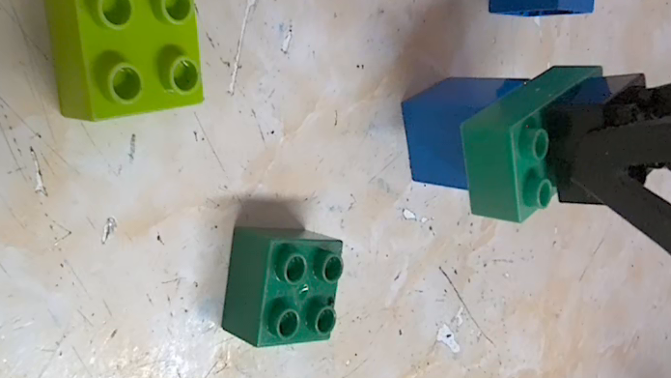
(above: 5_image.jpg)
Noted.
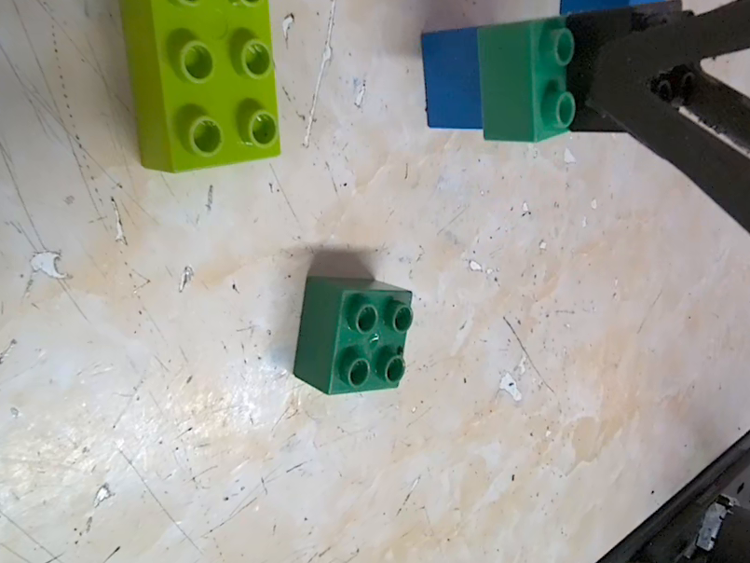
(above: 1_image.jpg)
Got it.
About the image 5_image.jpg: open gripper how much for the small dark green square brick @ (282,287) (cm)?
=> The small dark green square brick @ (282,287) is roughly 3.6 cm across.
